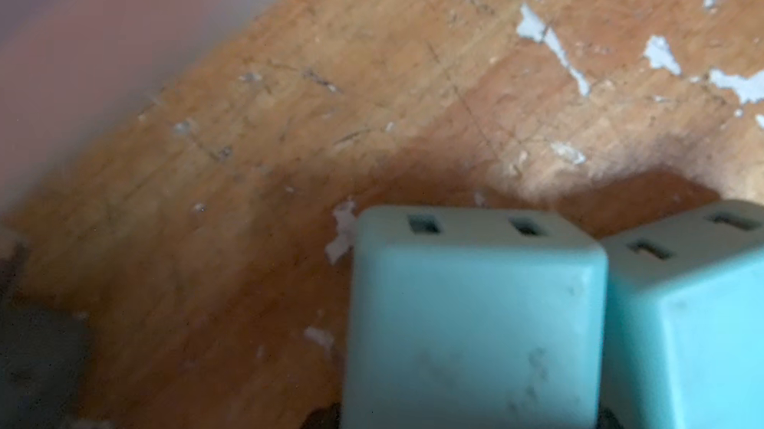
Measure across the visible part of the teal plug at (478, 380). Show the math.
True size ≈ 3.9 cm
Edges: (345, 373), (598, 388)
Apparent size = √((598 − 345)² + (388 − 373)²) = 253 px
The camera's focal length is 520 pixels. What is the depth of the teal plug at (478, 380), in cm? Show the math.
Depth = focal length × true size ÷ apparent size = 520 × 3.9 ÷ 253 = 8.0 cm
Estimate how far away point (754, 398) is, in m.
0.088
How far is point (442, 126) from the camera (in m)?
0.099
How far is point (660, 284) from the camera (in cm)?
8.4
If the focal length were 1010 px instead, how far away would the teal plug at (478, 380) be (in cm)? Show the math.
Depth = focal length × true size ÷ apparent size = 1010 × 3.9 ÷ 253 = 15.6 cm
